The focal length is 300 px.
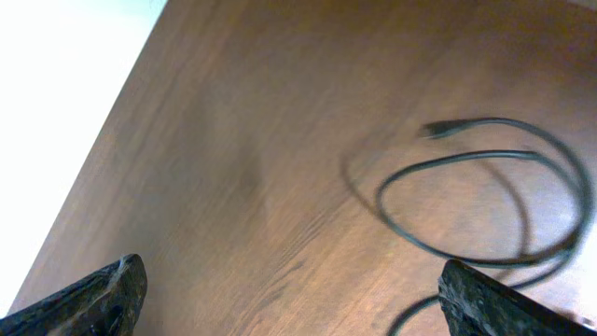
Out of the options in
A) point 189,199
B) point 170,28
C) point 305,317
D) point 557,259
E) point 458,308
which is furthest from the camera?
point 170,28

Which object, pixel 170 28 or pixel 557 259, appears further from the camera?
pixel 170 28

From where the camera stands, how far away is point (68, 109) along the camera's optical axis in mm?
473

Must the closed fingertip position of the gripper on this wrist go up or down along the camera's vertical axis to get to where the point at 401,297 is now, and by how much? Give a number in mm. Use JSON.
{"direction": "down", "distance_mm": 106}

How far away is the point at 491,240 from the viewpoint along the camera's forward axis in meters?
0.296

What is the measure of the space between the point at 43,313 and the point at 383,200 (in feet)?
1.035

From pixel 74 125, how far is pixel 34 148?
6.4 centimetres

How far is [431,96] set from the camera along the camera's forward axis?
32.6cm

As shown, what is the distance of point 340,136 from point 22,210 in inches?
21.65

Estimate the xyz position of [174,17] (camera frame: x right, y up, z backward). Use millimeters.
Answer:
(-194, 239, -481)

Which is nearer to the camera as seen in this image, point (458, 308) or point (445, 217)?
point (458, 308)

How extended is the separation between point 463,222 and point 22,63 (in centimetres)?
57.2

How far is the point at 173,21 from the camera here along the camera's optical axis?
1.580 ft

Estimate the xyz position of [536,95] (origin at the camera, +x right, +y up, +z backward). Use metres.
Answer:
(0.232, 0.068, -0.289)

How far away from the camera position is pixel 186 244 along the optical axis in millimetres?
445

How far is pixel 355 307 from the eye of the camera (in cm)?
34.3

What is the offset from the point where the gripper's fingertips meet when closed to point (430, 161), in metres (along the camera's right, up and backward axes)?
(0.144, 0.040, -0.227)

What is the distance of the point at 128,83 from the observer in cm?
51.4

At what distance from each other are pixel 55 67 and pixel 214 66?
223mm

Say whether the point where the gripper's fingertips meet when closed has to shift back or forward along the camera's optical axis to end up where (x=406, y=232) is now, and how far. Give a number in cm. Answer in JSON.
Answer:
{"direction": "forward", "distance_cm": 23.2}

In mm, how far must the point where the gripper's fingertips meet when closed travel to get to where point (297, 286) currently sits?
299

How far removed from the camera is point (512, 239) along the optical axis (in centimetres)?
28.9

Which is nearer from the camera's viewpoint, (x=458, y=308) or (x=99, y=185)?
(x=458, y=308)

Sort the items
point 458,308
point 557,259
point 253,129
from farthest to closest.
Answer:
point 253,129
point 557,259
point 458,308

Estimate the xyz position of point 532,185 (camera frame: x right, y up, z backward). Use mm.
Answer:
(225, -18, -286)

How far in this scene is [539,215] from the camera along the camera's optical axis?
0.282 m

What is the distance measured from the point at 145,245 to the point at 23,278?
1.085 feet
